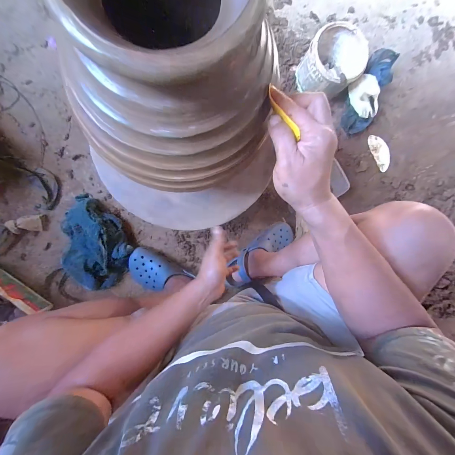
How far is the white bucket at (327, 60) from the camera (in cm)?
72.3
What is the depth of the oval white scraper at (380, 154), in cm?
82.3
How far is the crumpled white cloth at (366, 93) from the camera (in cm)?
71.7
